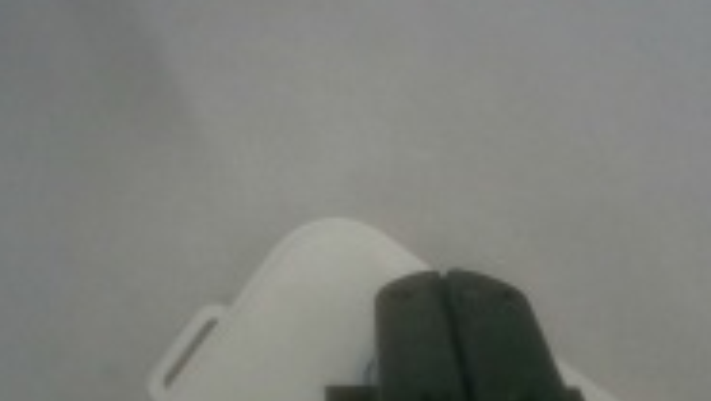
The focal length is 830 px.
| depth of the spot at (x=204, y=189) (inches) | 6.4 |
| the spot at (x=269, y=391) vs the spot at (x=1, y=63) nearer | spot at (x=269, y=391) |
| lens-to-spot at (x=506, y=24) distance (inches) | 6.6 |
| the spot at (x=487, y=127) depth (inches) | 6.4 |
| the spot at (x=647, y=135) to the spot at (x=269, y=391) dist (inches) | 3.5 |
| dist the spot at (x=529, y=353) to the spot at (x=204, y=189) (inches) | 3.7 |
